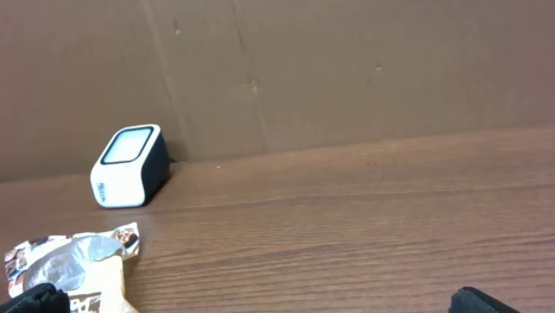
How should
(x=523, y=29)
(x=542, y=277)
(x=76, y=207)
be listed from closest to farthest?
1. (x=542, y=277)
2. (x=523, y=29)
3. (x=76, y=207)

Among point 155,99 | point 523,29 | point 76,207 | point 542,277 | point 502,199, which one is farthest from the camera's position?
point 155,99

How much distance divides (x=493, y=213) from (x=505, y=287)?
0.11 metres

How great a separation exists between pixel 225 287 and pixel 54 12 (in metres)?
0.55

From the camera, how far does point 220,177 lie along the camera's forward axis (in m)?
0.60

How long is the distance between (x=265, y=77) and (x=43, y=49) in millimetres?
402

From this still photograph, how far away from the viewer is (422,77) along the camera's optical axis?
22.23 inches

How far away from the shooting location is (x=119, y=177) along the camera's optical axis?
553 mm

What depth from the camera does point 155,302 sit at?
0.37 m

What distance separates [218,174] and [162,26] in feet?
0.81

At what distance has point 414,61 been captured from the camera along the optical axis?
1.827 feet

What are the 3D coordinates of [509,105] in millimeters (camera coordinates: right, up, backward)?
(331, 73, -559)

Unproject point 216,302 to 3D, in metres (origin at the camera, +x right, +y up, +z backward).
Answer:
(-0.058, -0.138, -0.360)

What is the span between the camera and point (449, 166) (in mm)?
503

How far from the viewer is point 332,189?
1.666ft

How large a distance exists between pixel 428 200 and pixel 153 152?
0.39 m

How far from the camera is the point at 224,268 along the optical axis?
404mm

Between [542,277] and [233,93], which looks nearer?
[542,277]

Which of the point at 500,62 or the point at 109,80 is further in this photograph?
the point at 109,80

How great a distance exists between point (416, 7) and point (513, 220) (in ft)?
0.99

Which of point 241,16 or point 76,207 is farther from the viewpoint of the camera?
point 76,207

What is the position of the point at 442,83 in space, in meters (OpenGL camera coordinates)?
(0.237, 0.104, -0.563)

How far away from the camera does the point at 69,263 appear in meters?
0.38
